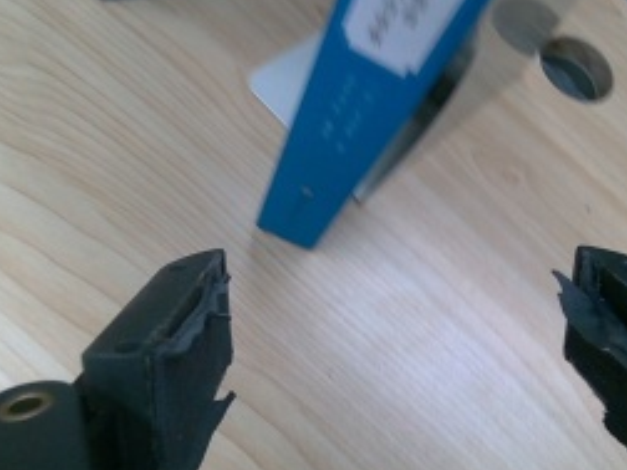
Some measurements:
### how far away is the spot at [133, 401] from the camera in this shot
From the viewpoint of this photo, the spot at [133, 401] is 2.6 in away.

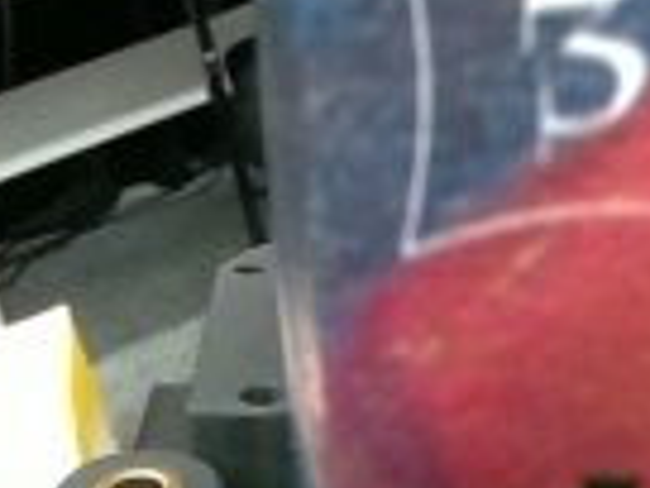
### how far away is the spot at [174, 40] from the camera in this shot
From the viewpoint of this photo, the spot at [174, 40] is 77.4 in away.

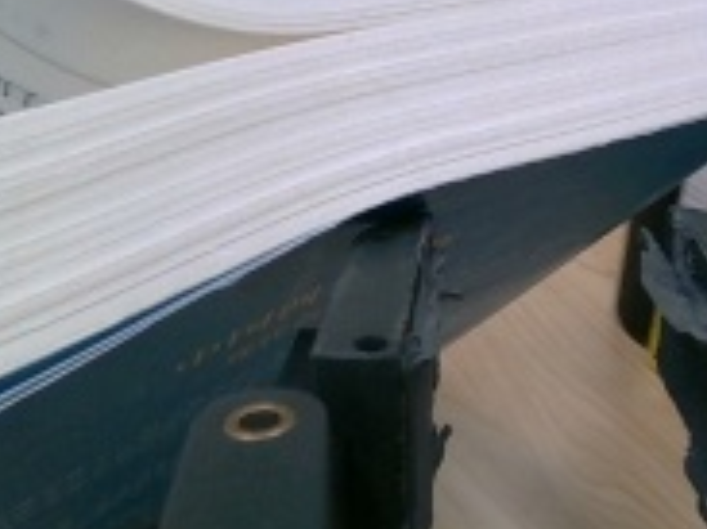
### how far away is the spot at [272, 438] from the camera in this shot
From the viewpoint of this photo, the spot at [272, 438] is 2.7 in away.

